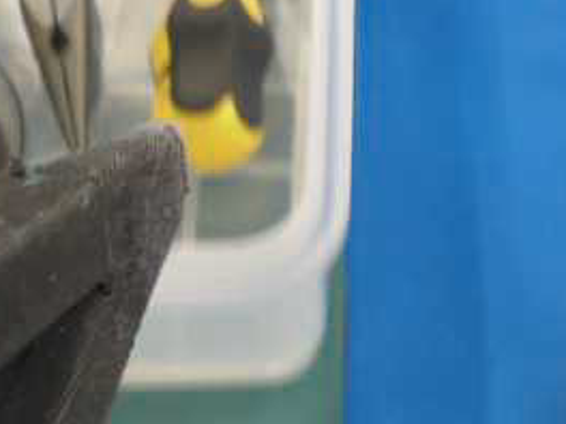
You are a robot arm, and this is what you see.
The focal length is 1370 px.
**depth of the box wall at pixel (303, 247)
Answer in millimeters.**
It's 233 mm away.

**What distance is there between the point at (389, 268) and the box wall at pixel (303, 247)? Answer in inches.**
That's roughly 3.1 in.

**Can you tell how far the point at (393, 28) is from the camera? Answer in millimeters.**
Close to 337 mm.

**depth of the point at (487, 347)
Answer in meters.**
Around 0.298 m.

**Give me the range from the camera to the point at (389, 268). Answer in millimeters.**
The point at (389, 268) sits about 308 mm away.

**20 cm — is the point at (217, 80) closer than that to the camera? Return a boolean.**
False

